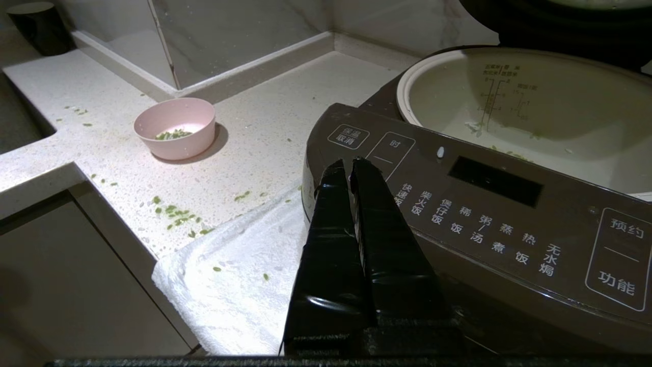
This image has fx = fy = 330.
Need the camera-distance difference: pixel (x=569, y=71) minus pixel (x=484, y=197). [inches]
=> About 6.9 inches further away.
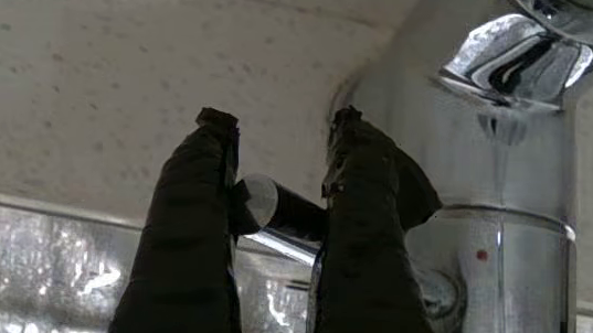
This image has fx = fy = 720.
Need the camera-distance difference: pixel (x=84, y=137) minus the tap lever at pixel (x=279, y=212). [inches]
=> About 3.8 inches further away.
